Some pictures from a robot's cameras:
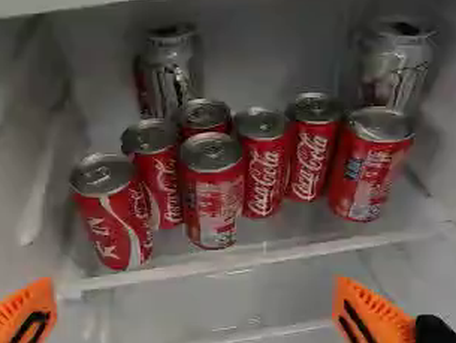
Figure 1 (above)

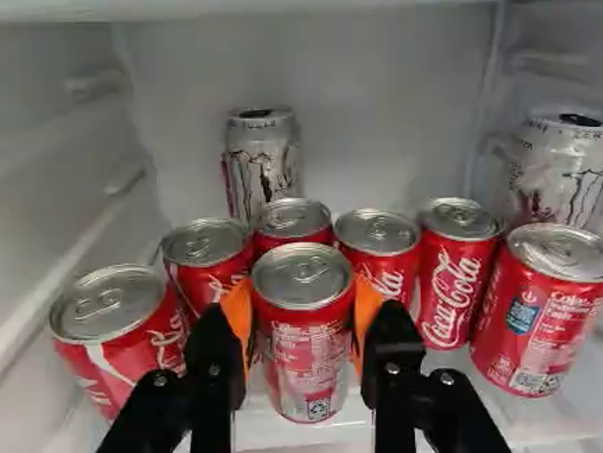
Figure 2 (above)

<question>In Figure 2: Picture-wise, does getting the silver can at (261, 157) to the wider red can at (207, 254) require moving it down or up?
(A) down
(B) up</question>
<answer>(A) down</answer>
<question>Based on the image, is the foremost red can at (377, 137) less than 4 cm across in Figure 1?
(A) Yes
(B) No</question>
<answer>(B) No</answer>
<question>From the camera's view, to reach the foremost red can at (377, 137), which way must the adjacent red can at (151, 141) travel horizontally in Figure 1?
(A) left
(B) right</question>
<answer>(B) right</answer>
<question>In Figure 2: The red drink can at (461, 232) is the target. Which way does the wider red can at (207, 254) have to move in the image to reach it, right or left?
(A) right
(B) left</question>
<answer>(A) right</answer>
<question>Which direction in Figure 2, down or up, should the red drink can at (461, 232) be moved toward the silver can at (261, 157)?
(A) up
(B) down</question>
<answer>(A) up</answer>
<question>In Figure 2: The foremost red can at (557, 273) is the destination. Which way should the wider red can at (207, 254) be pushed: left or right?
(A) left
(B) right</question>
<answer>(B) right</answer>
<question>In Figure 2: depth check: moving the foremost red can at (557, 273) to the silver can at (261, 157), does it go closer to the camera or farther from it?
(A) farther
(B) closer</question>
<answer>(A) farther</answer>
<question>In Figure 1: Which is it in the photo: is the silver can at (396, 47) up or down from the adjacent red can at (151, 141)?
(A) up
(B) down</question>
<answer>(A) up</answer>
